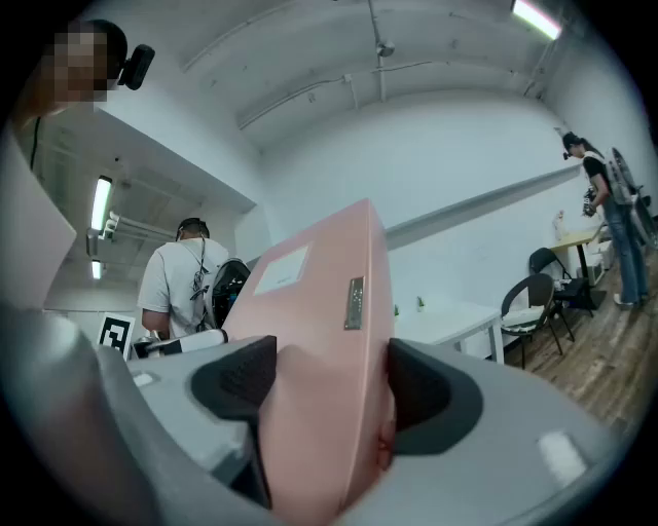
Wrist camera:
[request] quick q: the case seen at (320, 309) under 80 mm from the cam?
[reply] Nope.
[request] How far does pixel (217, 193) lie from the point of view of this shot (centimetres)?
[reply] 114.1 cm from the camera.
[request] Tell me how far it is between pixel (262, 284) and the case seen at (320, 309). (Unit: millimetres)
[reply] It comes to 83 mm.
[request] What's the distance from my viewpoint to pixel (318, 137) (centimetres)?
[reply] Its depth is about 160.5 cm.
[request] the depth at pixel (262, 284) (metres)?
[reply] The depth is 0.155 m.
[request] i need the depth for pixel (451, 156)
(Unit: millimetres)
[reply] I'd estimate 1131 mm.
